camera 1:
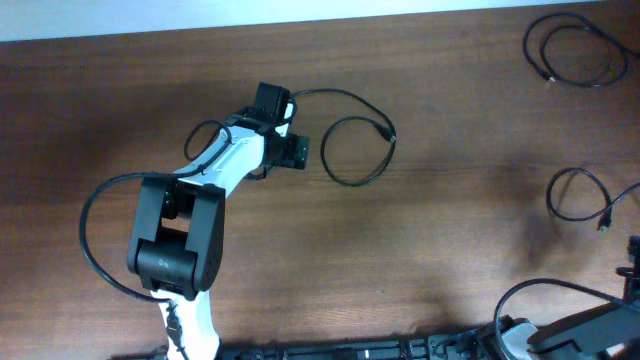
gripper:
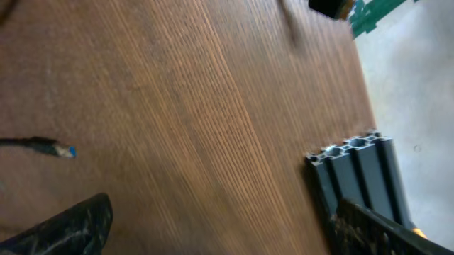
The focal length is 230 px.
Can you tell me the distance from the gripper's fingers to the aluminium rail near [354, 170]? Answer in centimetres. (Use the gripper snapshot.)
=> 12.8
